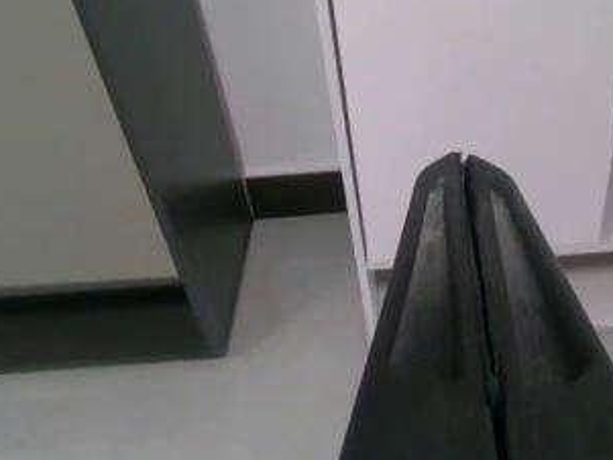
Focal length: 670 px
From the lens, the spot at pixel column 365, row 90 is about 55.1 cm away.
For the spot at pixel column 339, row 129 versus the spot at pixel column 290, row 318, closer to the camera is the spot at pixel column 339, row 129.
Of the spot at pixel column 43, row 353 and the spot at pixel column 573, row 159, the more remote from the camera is the spot at pixel column 43, row 353.
